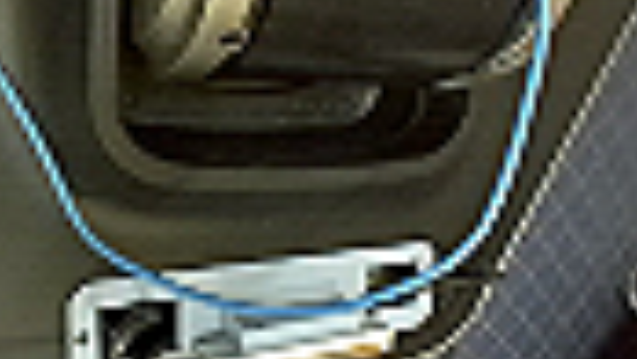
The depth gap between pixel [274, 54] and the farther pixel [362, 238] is 12.1 cm.
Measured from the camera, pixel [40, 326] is 27.4 cm away.
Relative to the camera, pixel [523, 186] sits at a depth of 43.6 cm.
